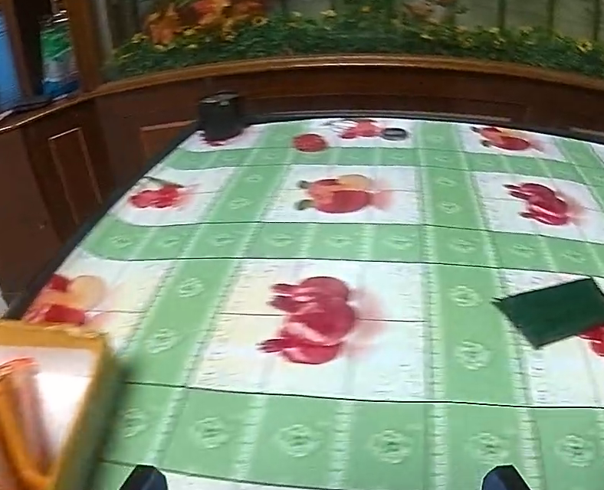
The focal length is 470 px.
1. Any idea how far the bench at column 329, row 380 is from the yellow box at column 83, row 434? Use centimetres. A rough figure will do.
about 14 cm
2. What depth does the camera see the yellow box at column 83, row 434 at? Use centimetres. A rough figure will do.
about 20 cm
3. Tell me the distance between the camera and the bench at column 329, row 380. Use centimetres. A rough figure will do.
about 26 cm
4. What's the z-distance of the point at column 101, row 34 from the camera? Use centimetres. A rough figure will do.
about 127 cm
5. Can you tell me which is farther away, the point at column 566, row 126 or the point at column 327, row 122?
the point at column 566, row 126
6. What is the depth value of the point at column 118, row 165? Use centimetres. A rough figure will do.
about 143 cm
